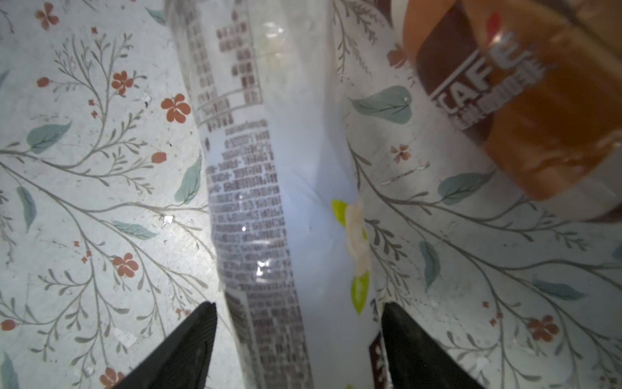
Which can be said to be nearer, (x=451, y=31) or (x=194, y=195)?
(x=451, y=31)

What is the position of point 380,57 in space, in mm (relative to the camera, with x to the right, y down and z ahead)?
(45, -69, 121)

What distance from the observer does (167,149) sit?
13.1 cm

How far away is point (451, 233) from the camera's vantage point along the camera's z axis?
0.124m

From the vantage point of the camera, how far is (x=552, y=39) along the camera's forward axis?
6.5 cm

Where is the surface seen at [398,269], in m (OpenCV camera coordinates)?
(0.058, 0.043, 0.127)

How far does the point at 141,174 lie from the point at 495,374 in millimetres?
238

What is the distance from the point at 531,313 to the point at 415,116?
4.92 inches

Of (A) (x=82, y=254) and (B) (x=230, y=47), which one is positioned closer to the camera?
(B) (x=230, y=47)

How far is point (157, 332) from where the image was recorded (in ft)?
0.452

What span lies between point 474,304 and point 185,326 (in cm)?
15.1

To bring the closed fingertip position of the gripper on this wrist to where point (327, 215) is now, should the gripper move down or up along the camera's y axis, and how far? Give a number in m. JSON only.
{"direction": "up", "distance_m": 0.043}

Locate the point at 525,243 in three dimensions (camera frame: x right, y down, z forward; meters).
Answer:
(0.127, 0.028, 0.122)

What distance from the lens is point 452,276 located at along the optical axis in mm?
126

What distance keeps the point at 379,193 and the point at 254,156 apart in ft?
0.279

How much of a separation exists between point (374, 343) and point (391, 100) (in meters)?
0.110

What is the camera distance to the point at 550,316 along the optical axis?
0.124 m

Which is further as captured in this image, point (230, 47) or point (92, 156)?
point (92, 156)

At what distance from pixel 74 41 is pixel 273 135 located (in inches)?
6.22

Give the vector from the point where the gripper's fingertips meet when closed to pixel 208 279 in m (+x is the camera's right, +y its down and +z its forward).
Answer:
(-0.055, 0.001, 0.040)

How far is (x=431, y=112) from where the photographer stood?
0.121 m

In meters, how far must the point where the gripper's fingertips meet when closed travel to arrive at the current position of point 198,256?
0.074

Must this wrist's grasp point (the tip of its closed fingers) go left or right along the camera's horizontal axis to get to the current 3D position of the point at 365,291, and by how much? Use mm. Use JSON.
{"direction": "right", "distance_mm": 22}

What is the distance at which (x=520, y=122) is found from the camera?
0.077 metres

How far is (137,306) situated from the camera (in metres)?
0.137
